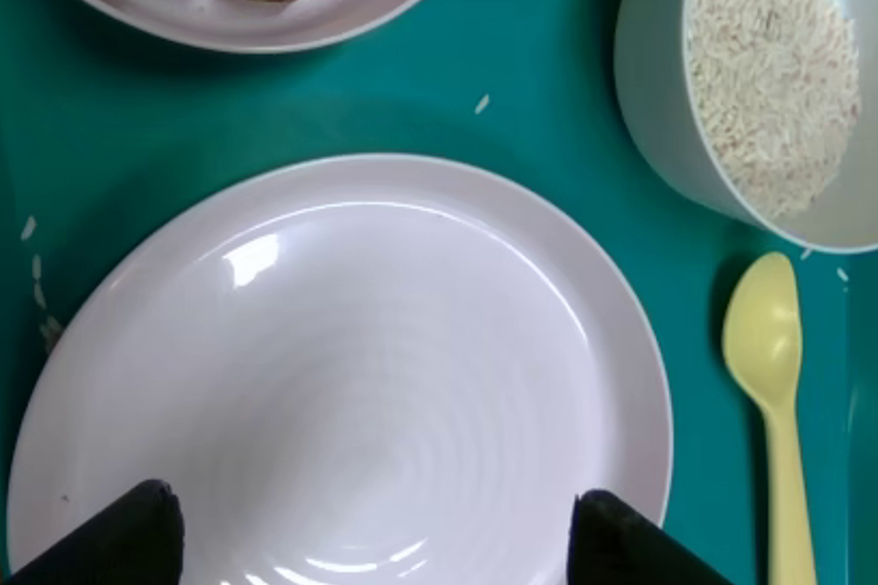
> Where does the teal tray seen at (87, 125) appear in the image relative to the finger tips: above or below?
In the image, the teal tray seen at (87, 125) is above the finger tips.
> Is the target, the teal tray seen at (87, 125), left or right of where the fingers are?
Left, as far as I can tell.
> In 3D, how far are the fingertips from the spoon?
18.9 centimeters.
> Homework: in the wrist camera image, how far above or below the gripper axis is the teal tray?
It's 2.7 centimeters up.
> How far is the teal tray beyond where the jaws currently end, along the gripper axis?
Around 10.6 centimeters to go.
